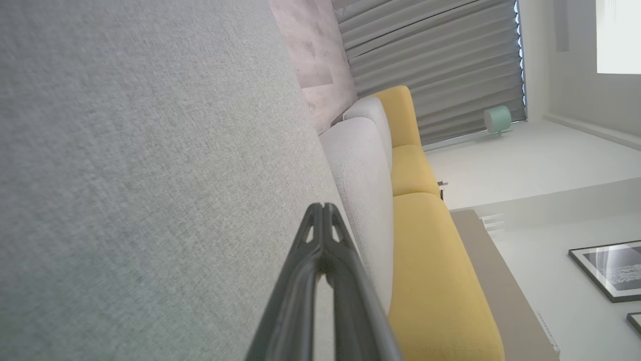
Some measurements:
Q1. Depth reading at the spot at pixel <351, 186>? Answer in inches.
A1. 25.5

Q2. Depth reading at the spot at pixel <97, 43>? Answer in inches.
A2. 4.2

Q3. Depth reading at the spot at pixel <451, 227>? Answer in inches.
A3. 51.2

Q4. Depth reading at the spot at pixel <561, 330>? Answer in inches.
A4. 44.5

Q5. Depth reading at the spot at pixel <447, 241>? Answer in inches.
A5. 45.5

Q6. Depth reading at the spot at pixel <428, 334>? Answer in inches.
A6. 30.7

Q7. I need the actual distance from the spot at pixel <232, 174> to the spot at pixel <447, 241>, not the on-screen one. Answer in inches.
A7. 47.7

